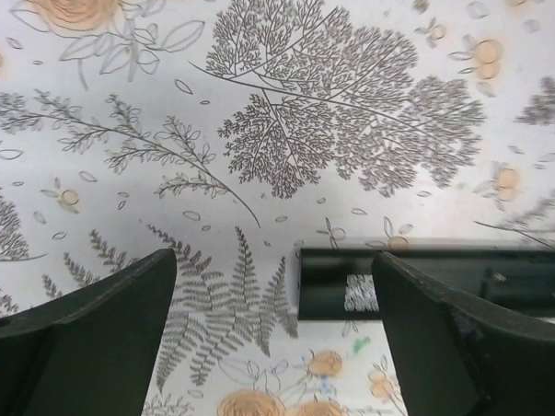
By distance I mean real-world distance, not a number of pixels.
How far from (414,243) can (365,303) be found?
0.131ft

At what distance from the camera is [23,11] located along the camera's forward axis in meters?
0.15

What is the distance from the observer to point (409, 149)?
0.17 metres

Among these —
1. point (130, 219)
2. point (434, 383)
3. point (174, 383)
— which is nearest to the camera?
point (434, 383)

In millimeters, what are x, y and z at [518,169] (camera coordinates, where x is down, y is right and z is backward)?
(-18, 117, -174)

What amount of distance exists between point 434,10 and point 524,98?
0.190ft

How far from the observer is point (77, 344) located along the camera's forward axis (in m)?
0.08

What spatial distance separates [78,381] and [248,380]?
0.471 ft

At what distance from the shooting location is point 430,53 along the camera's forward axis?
15.8 cm

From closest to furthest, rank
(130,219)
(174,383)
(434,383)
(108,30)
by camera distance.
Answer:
(434,383) < (108,30) < (130,219) < (174,383)

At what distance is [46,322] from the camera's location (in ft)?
0.24

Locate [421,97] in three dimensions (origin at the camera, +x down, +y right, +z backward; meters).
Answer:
(-0.050, 0.065, -0.163)

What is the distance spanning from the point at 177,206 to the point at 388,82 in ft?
0.37

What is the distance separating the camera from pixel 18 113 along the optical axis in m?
0.16

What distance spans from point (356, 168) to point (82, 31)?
134mm

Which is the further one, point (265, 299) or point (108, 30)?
point (265, 299)

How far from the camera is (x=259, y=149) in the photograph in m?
0.17

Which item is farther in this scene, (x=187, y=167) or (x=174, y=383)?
(x=174, y=383)

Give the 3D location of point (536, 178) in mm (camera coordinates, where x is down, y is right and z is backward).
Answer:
(-15, 127, -175)

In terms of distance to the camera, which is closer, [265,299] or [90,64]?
[90,64]

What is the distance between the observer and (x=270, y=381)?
0.672ft

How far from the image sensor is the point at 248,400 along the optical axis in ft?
0.68

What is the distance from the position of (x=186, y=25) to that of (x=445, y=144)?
0.417 ft
